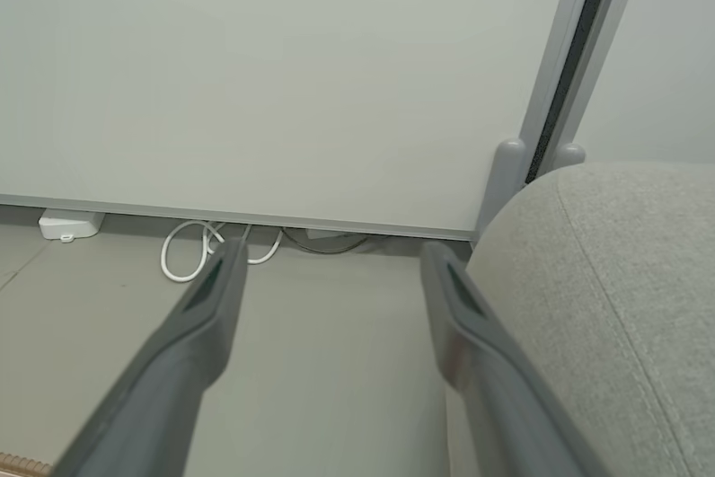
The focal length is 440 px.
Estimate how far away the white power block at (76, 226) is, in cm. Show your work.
Actual span: about 9.8 cm
Opposite edges: (38, 224), (98, 228)
Apparent span = sqrt((98 - 38)^2 + (228 - 224)^2) = 60 px
Depth = focal length * actual span / apparent span = 440 * 9.8 / 60 = 71.9 cm
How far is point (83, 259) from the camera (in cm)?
73.0
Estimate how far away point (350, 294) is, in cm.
68.8
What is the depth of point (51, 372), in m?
0.556
